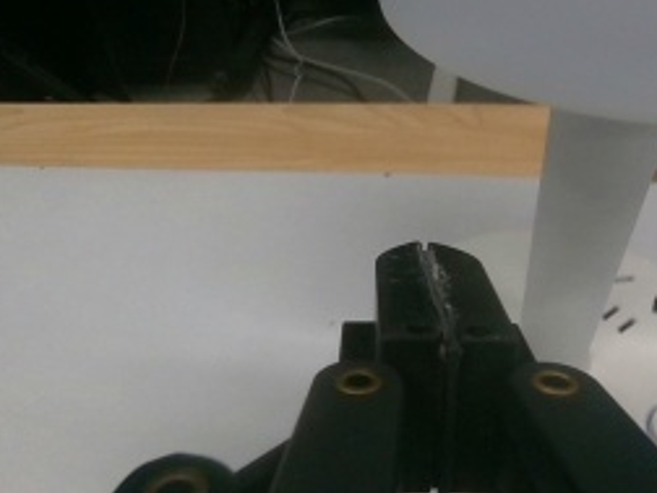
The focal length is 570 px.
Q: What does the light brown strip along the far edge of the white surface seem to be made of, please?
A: Wood, or something wood-like
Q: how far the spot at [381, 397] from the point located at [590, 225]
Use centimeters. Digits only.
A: 7.8
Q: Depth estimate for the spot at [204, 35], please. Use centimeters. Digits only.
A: 140.4
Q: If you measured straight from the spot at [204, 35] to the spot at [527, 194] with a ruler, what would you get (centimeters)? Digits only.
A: 129.5
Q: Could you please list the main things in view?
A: Black gripper, white surface, pale column with rounded top, light brown strip, cables
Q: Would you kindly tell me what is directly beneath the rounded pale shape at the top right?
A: A pale upright column
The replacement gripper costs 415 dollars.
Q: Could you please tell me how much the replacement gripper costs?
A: 415 dollars
